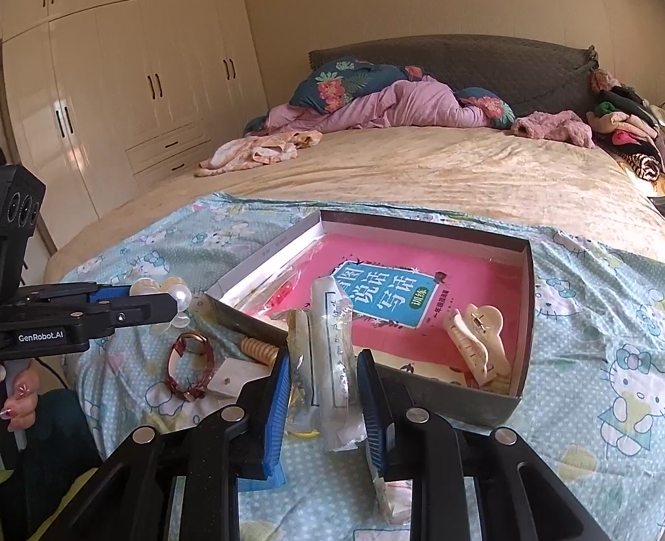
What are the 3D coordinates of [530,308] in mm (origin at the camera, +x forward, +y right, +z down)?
(216, 173, 31)

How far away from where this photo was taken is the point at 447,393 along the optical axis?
0.172 meters

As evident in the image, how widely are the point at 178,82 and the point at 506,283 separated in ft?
8.653

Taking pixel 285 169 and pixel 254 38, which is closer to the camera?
pixel 285 169

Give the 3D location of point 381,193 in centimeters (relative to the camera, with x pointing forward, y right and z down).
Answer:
(57.5, 9.9, -15.3)

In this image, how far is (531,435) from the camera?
15.3 cm

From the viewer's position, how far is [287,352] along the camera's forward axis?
0.115 meters

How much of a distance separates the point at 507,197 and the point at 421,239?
280mm

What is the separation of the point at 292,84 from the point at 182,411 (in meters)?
2.919

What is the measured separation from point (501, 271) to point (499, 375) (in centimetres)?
16.4

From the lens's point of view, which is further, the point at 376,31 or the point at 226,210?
the point at 376,31

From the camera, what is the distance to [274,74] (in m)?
2.440

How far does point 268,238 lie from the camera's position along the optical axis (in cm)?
45.5

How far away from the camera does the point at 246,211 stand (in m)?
0.603

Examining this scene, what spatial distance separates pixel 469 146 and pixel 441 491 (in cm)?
104.3

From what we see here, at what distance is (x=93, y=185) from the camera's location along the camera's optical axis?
1.537 metres

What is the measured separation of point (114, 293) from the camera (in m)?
0.174

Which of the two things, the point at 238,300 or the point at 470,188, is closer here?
the point at 238,300

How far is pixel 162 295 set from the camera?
0.162 meters

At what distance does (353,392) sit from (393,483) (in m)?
0.089

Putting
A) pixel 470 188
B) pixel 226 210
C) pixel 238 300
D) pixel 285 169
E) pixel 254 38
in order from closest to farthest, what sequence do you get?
pixel 238 300 < pixel 470 188 < pixel 226 210 < pixel 285 169 < pixel 254 38

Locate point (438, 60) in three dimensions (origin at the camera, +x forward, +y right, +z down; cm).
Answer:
(151.9, 71.3, -140.4)

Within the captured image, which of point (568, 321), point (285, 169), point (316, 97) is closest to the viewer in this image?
point (568, 321)
